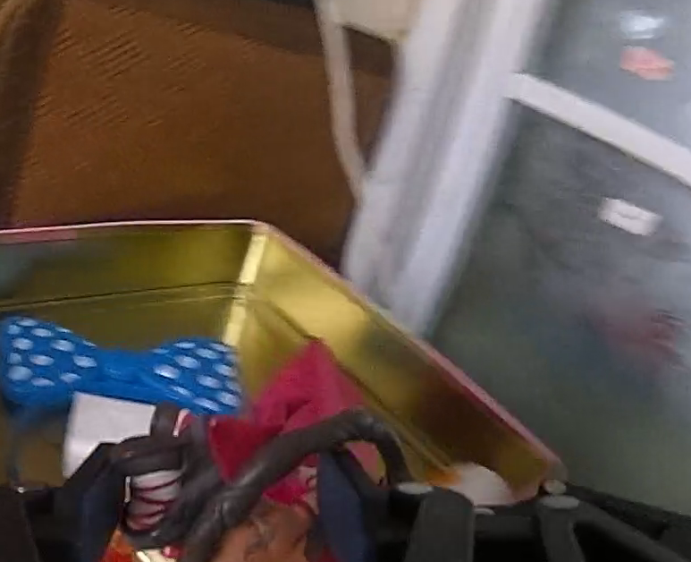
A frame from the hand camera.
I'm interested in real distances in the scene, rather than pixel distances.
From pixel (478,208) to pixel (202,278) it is 249 millimeters.
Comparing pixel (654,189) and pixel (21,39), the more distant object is pixel (654,189).
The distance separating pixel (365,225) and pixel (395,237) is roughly 36 millimeters.
